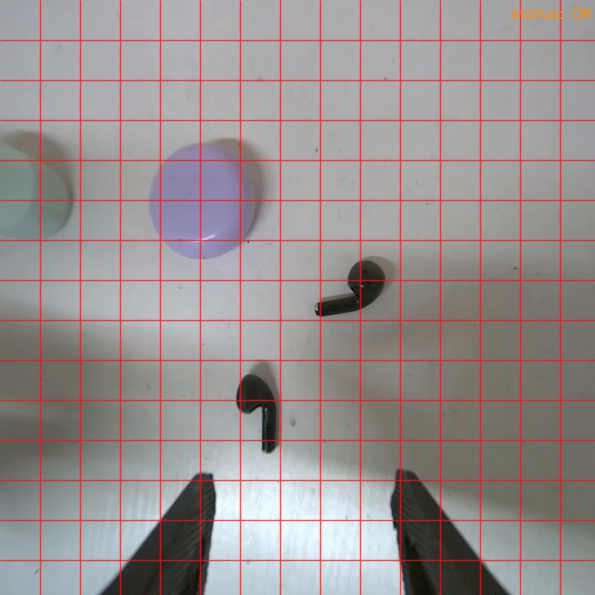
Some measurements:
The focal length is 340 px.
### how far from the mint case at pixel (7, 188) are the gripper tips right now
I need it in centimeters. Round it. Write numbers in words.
nineteen centimetres

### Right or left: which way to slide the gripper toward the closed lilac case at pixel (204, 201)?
left

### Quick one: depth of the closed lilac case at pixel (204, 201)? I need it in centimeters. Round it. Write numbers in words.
fifteen centimetres

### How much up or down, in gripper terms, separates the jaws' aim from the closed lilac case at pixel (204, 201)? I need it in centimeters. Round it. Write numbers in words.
up by five centimetres

